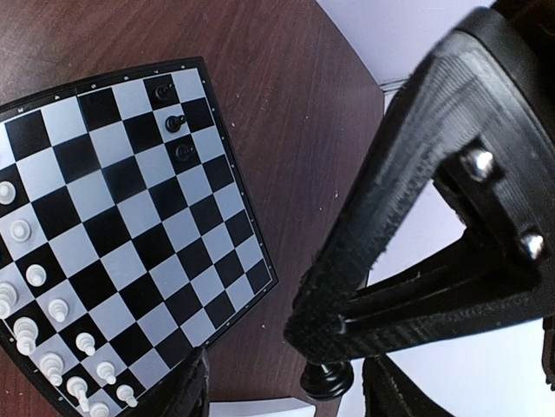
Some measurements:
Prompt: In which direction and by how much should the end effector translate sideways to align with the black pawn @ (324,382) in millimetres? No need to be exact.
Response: 11 mm right

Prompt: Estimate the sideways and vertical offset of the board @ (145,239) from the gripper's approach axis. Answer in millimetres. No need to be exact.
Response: 118 mm left, 31 mm down

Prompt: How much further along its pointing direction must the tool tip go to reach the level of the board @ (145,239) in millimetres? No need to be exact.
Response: 138 mm

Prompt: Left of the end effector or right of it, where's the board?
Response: Left

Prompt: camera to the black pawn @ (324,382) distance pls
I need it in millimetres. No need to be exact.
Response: 76 mm

